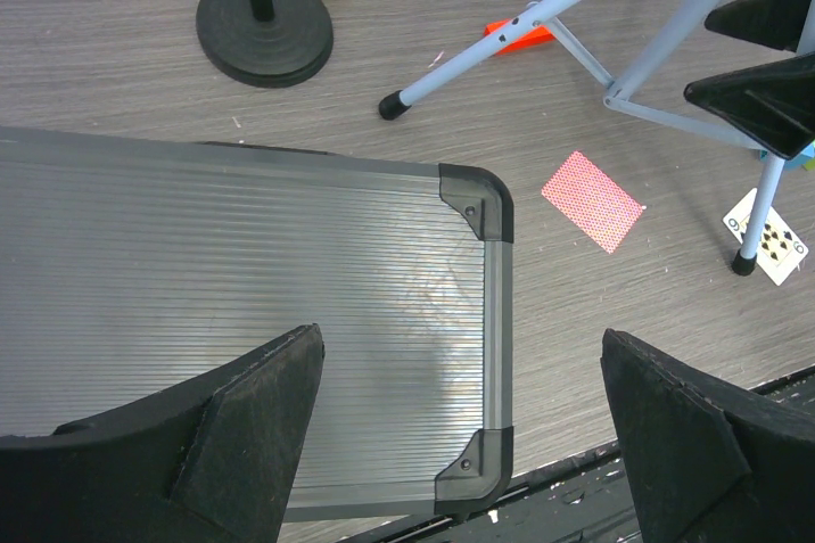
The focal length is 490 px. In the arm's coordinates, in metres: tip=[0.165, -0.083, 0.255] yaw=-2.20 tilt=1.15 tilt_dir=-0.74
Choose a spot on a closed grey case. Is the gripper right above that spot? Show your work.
Closed grey case: at (214, 262)
Spot straight below the gripper: (405, 368)
Error right in the image ≈ -0.105 m
Error up in the image ≈ 0.055 m
Image right, in the arm's axes = (cos(yaw), sin(yaw)) = (cos(-2.20), sin(-2.20)) = (-0.589, -0.808)
Image up, in the arm's axes = (-sin(yaw), cos(yaw)) = (0.808, -0.589)
Move = error right · image right + error up · image up = -0.105 · (-0.589, -0.808) + 0.055 · (0.808, -0.589) = (0.106, 0.052) m
New position = tip + move = (0.165, -0.083) + (0.106, 0.052) = (0.271, -0.031) m
Length of the move = √(0.106² + 0.052²) = 0.118 m
Lined up (within 0.02 m)? 0.118 ≥ 0.02, so no
